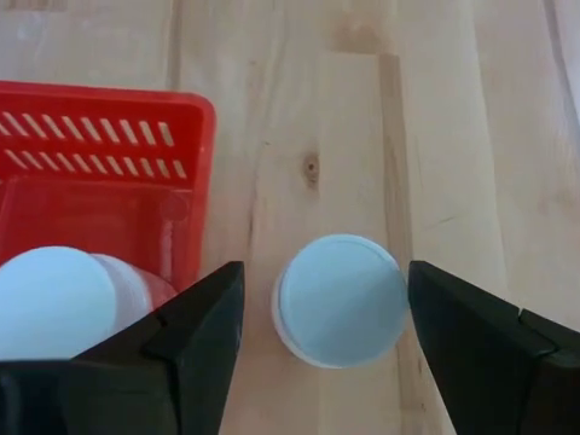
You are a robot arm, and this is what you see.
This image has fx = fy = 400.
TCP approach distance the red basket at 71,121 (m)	0.05
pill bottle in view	True.
